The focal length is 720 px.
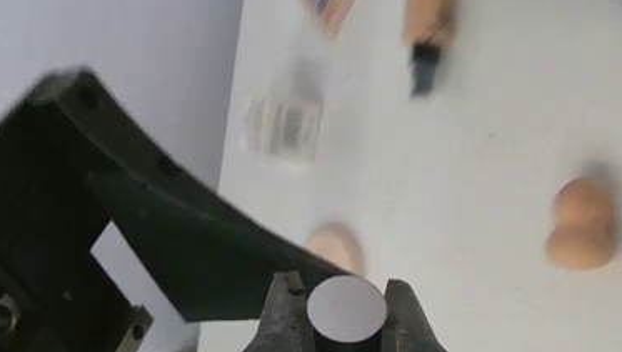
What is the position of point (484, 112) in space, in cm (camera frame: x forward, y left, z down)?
(51.2, -12.5, -4.5)

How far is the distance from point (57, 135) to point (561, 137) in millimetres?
329

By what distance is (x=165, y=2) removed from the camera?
0.844 meters

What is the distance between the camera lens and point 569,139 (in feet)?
1.470

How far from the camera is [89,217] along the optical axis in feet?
0.784

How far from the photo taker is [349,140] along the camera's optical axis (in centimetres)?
64.2

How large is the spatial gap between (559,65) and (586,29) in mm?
28

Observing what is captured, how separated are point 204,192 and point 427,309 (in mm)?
339

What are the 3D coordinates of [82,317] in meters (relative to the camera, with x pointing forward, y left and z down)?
(0.234, 0.073, 0.046)

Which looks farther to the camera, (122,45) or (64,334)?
(122,45)

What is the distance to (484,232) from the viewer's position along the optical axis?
50.1cm

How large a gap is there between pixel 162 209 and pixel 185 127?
2.136ft

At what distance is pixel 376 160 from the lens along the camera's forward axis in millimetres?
609

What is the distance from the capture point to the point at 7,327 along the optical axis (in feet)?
0.697

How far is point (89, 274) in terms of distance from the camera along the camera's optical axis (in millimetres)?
237

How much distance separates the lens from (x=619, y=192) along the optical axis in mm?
415

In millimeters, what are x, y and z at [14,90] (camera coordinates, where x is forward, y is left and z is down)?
(766, 304, -87)

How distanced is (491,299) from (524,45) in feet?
0.577

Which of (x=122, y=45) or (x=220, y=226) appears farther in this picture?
(x=122, y=45)

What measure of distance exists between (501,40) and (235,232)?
0.335 metres
